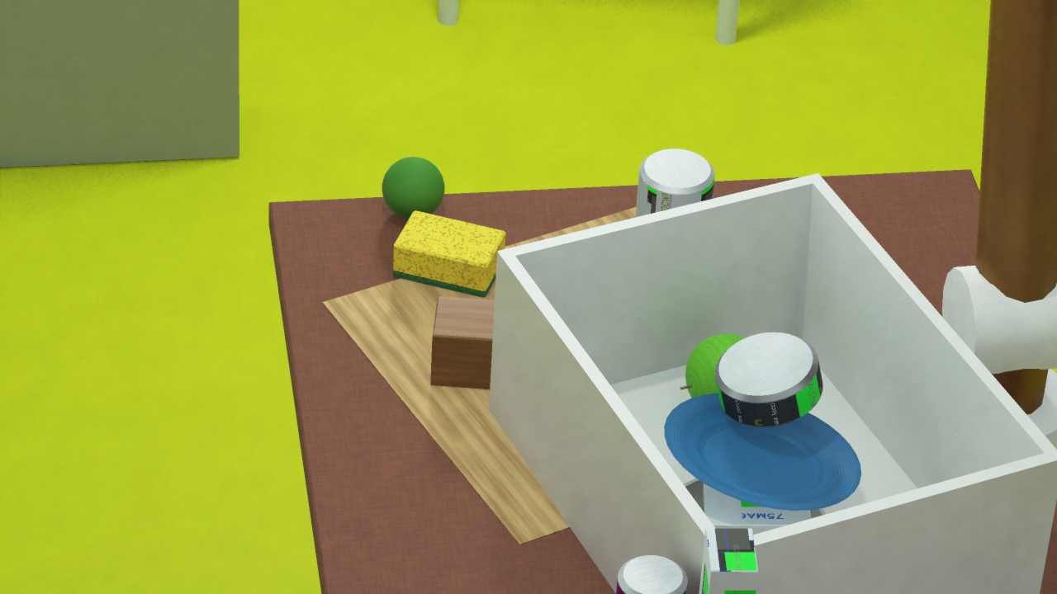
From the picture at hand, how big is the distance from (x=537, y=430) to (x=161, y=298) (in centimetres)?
152.9

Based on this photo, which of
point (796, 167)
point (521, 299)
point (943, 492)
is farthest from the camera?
point (796, 167)

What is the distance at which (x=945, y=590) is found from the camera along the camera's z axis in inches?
111.30

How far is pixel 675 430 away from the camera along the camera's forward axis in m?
2.90

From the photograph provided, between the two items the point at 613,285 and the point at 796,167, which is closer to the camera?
the point at 613,285

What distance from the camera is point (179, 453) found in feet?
13.80

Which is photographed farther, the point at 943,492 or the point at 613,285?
the point at 613,285

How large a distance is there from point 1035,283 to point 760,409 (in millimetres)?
261

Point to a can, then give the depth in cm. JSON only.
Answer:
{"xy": [769, 379], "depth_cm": 291.1}

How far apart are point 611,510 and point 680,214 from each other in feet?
0.95

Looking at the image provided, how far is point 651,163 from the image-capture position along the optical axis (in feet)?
10.36

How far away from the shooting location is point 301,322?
315.6 centimetres

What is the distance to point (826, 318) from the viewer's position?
3.10 meters

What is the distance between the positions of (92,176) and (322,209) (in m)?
1.39

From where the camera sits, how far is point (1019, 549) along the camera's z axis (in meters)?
2.84

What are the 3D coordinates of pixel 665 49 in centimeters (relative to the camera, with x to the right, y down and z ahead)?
(18.6, -33.7, 491.3)

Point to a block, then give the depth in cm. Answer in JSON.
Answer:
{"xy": [462, 342], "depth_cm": 306.3}

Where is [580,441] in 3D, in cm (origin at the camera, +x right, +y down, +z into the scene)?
(4.2, 11.6, 289.3)

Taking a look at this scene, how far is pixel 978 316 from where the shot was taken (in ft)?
9.74
